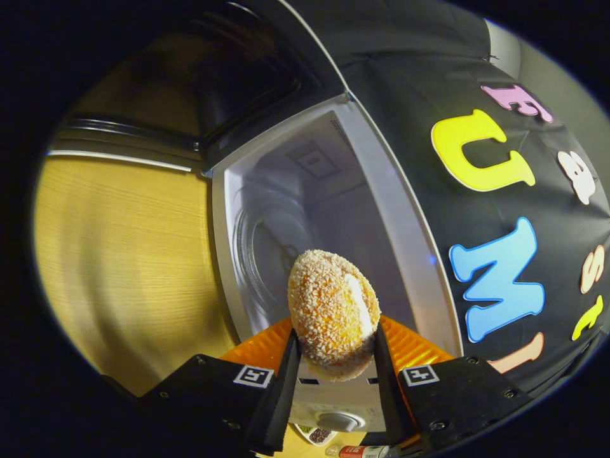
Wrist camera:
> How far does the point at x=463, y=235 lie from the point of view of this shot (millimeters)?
391
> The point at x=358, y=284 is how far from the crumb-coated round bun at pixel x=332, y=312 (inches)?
1.0
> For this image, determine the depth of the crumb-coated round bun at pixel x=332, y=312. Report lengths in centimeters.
10.3
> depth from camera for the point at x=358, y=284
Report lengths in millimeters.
113
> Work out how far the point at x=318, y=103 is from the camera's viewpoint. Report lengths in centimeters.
18.8
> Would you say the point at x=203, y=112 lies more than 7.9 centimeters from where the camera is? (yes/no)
yes
